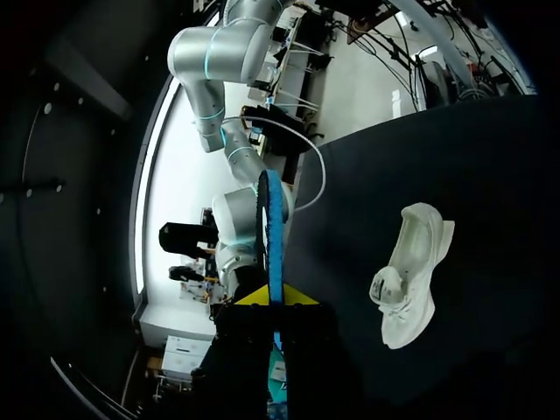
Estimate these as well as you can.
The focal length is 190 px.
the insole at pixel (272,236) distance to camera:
8.5 cm
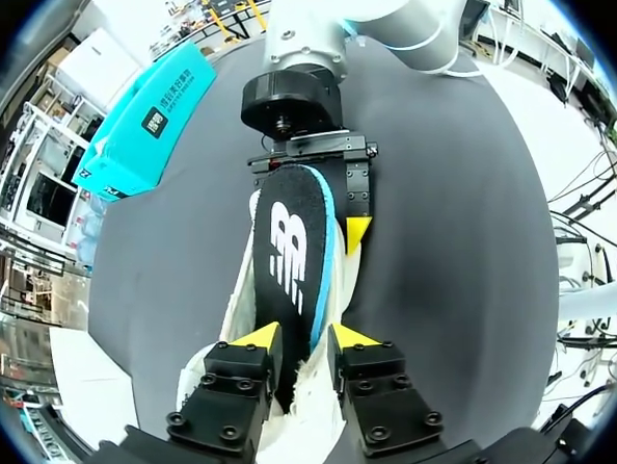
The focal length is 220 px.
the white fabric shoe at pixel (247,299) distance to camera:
15.4 cm
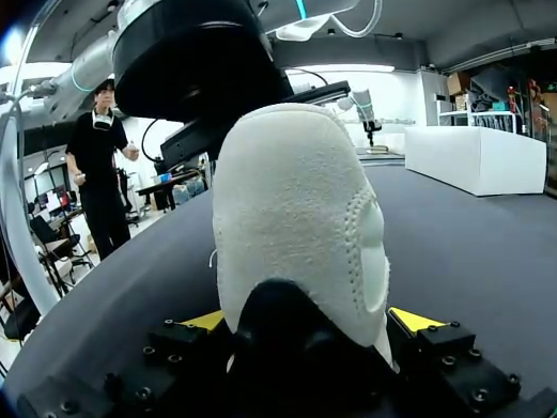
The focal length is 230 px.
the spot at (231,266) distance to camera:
7.8 cm
